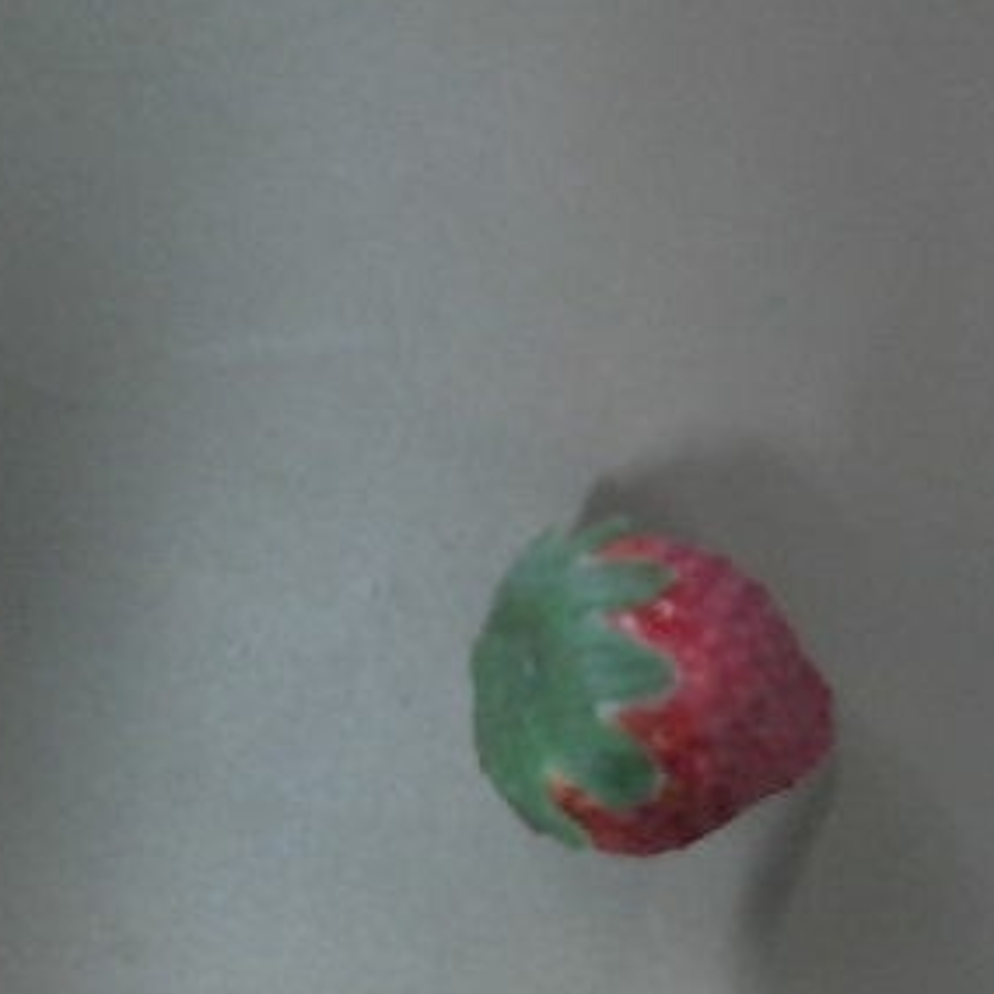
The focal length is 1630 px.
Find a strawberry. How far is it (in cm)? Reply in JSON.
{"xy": [645, 691], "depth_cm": 14.1}
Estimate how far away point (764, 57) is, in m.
0.150
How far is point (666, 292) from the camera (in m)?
0.158
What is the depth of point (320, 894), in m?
0.183
